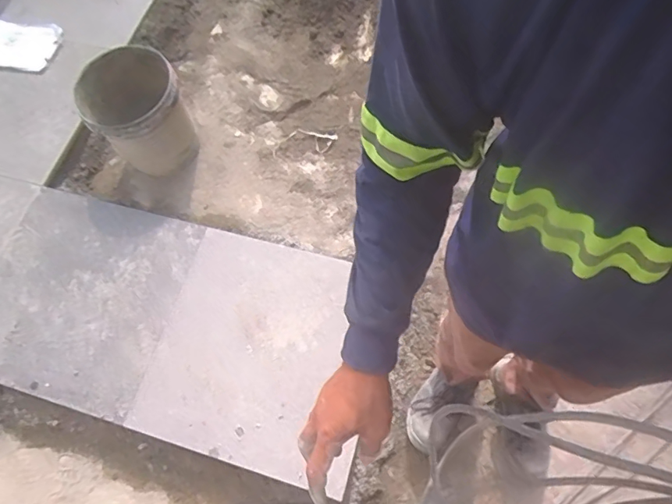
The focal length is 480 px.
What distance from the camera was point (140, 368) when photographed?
128.8 centimetres

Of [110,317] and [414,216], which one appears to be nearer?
[414,216]

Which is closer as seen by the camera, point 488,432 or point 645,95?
point 645,95

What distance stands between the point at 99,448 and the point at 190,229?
0.653m

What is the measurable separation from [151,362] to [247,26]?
136.5cm

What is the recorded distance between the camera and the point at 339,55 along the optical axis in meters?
1.836

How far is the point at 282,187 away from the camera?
1591 mm

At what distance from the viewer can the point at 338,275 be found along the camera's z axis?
4.460 feet

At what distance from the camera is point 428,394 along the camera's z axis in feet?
4.043

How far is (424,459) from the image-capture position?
4.043ft

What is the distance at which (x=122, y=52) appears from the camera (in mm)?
1431

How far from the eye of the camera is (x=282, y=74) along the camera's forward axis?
1779 millimetres

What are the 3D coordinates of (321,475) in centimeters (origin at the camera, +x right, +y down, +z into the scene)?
(-1.6, 23.9, 50.8)

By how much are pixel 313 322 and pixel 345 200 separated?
458 millimetres

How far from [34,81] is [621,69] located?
2.045 m

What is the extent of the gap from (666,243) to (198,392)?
3.812 feet

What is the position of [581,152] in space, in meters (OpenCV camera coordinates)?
(0.127, -0.052, 0.250)

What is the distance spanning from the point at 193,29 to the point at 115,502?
166.6cm

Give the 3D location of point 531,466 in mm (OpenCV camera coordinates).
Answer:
(476, 526, 1177)

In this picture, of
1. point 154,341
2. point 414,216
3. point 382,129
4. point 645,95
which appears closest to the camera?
point 645,95

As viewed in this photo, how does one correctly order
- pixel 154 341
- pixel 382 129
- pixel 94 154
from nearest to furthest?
pixel 382 129 → pixel 154 341 → pixel 94 154

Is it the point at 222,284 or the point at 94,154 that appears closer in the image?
the point at 222,284

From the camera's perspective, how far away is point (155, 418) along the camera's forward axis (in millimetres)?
1226
